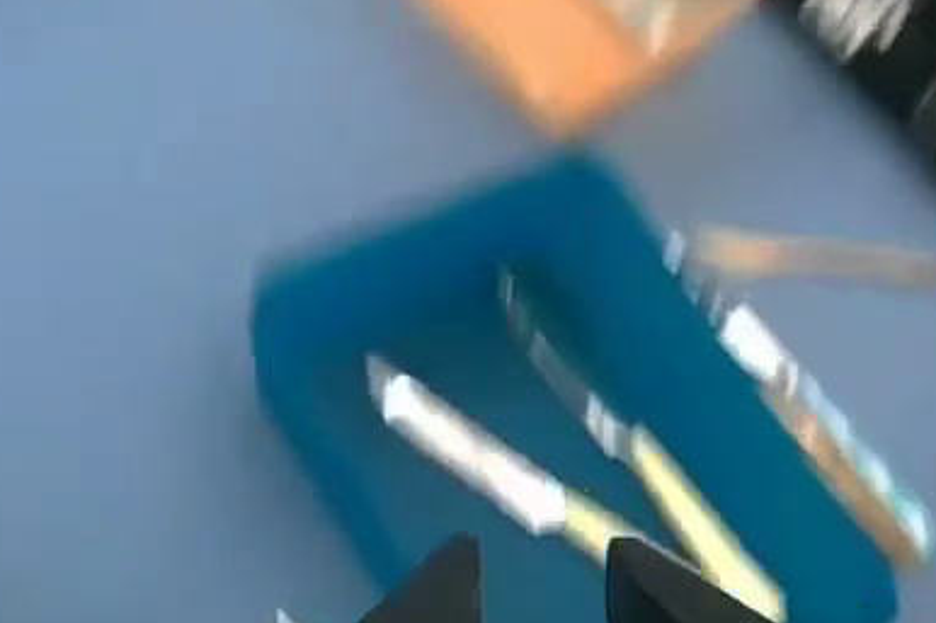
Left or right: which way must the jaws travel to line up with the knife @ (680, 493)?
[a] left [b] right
b
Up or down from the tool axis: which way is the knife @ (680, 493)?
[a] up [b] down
b
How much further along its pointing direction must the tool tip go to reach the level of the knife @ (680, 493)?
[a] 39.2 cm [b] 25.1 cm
b
